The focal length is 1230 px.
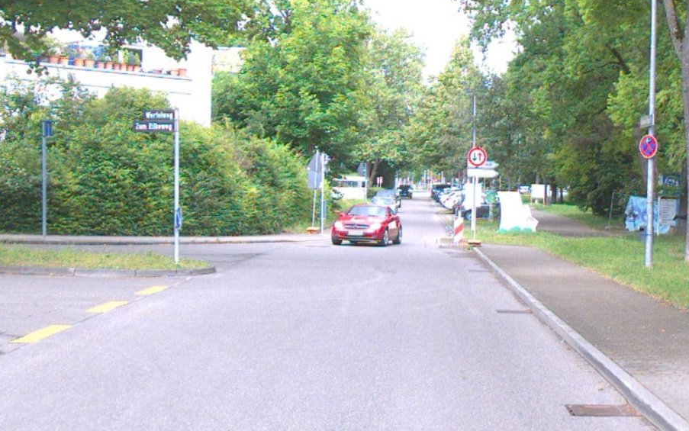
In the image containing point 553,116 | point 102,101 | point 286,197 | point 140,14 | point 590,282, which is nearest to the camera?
point 590,282

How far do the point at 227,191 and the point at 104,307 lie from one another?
79.2 feet

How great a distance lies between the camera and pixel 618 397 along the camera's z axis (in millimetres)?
9820

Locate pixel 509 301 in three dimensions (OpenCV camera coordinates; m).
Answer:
(2.59, 1.30, 19.32)

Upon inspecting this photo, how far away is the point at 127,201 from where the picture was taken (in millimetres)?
36299

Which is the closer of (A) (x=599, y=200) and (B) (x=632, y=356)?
(B) (x=632, y=356)

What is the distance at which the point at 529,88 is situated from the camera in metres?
57.0

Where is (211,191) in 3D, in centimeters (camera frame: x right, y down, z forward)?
(-413, -72, 3913)

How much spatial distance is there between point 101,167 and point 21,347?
77.1ft

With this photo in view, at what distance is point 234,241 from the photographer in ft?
123

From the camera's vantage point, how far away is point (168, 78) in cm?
4839

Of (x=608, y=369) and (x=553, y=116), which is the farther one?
(x=553, y=116)

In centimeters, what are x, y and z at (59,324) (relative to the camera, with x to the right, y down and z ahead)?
(-332, 121, 1477)

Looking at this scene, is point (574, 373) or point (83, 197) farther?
point (83, 197)

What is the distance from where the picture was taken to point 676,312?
52.2 feet

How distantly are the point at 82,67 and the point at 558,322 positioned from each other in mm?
33941

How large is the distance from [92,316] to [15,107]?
22.9 meters

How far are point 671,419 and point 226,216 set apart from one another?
32.5 meters

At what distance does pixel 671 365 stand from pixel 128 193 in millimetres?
27155

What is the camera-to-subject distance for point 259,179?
43.3 metres

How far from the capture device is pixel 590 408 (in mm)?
9267

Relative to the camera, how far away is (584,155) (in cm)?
7209

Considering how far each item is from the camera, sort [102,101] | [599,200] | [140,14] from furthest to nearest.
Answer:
[599,200] → [102,101] → [140,14]
